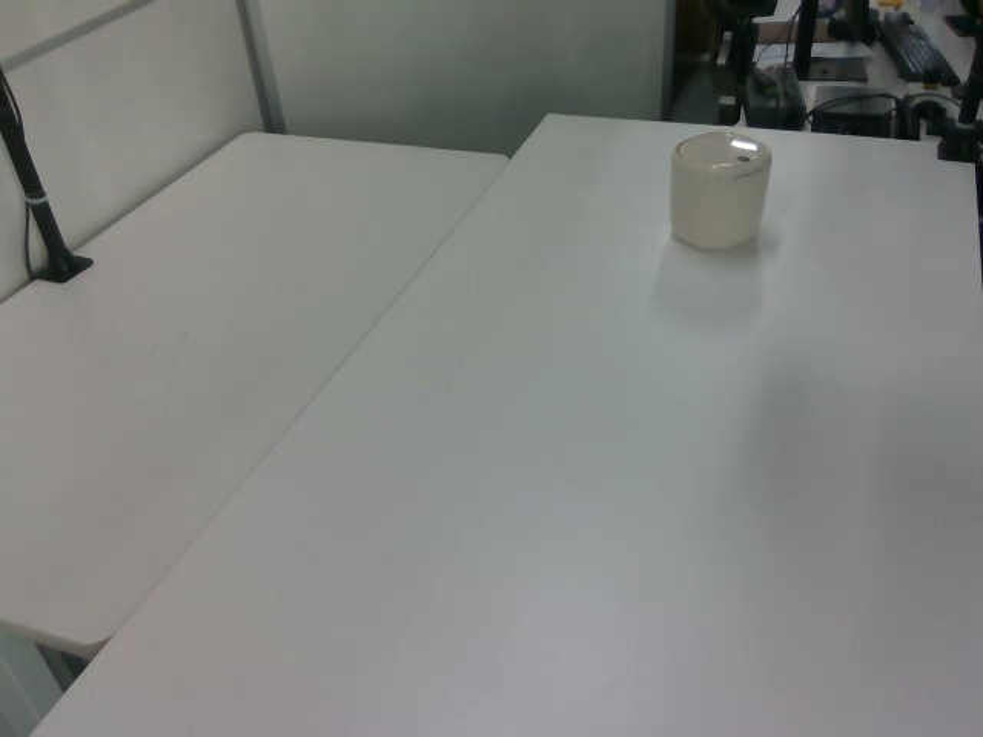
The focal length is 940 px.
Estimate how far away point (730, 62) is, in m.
0.956
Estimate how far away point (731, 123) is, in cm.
104.9
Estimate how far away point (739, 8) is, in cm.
94.4
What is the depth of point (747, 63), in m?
0.993
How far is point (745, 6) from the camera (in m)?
0.942
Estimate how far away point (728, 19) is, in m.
0.954
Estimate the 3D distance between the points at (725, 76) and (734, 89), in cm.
2.2
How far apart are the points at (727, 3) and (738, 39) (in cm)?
3.7
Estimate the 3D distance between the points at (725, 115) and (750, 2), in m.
0.134
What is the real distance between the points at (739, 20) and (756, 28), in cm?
5.1
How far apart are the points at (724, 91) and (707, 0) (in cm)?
9.5
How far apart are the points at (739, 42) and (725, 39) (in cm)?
1.4
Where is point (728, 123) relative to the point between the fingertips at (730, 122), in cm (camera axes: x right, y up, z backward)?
-0.3, -0.3, 0.6
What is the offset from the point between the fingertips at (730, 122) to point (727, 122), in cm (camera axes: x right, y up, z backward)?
-0.6, -0.3, 1.1
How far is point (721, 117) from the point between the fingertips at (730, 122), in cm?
1.4
